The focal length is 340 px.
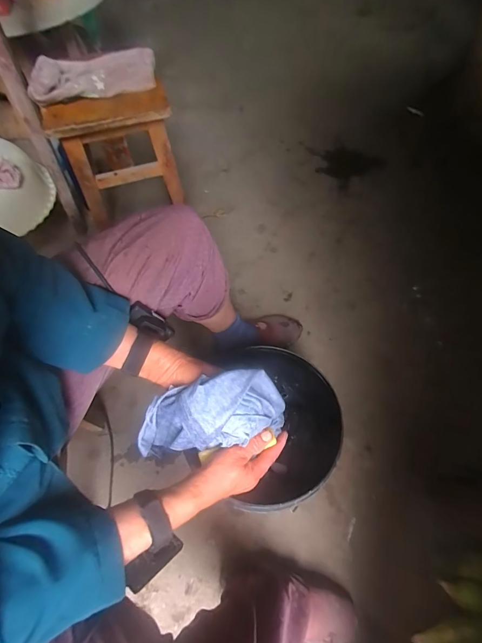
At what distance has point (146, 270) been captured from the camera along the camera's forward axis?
44.6cm

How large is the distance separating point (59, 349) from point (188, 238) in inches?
8.38

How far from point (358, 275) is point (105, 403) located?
0.766m

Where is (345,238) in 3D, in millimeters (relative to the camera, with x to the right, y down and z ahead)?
(331, -265, 1066)

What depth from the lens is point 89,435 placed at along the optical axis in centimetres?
77.6

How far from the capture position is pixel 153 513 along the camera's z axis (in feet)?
1.185

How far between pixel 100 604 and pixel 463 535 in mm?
689

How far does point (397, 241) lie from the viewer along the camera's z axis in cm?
106.4

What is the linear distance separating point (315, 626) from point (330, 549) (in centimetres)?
12.7

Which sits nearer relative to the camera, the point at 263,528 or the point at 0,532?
the point at 0,532

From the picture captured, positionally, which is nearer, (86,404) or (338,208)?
(86,404)

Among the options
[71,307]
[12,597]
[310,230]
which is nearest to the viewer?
[12,597]

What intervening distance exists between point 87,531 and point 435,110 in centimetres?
174.2

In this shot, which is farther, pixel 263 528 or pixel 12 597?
pixel 263 528

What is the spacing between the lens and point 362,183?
3.909 feet

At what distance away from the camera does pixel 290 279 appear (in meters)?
0.974

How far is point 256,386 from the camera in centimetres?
42.2

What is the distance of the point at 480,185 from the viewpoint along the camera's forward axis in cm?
133.2

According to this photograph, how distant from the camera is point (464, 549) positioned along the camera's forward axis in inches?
25.71

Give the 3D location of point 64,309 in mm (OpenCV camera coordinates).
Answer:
(-202, -14, 386)

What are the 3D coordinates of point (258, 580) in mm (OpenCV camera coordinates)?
(28, 423, 555)

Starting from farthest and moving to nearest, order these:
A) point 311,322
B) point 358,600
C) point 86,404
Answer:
point 311,322 > point 358,600 > point 86,404

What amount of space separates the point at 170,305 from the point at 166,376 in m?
0.118
